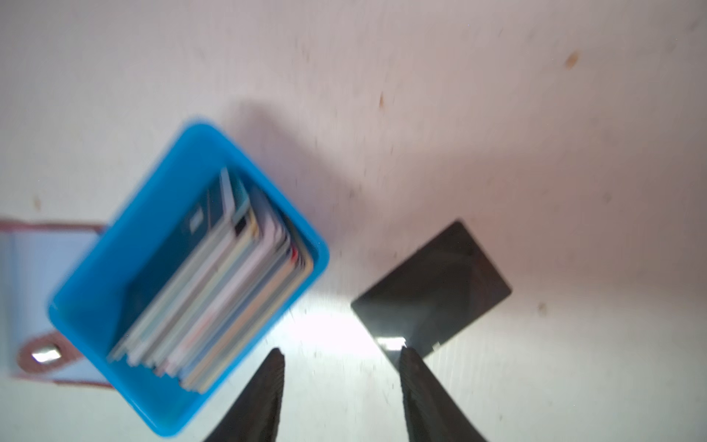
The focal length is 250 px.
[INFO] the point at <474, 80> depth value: 145 millimetres.
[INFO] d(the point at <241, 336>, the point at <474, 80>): 182 millimetres.
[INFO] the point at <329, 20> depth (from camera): 150 millimetres.
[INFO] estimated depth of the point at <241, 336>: 119 millimetres.
